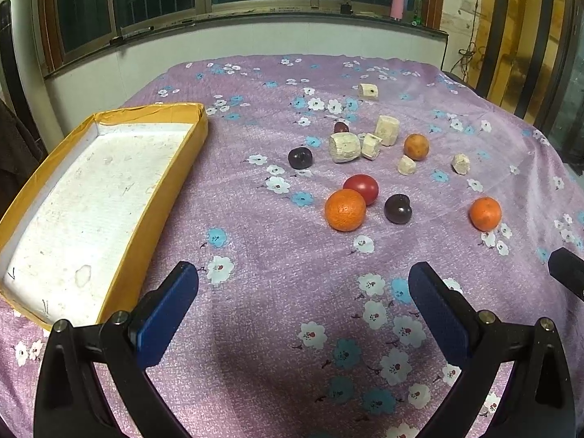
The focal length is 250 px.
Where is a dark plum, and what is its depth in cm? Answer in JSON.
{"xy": [397, 208], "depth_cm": 20.5}
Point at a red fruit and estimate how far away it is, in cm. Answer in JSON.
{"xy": [361, 188], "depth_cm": 21.5}
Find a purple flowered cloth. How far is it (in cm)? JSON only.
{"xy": [265, 281], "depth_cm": 16.9}
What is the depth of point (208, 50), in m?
1.113
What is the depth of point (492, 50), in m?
0.946
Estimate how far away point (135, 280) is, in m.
0.143
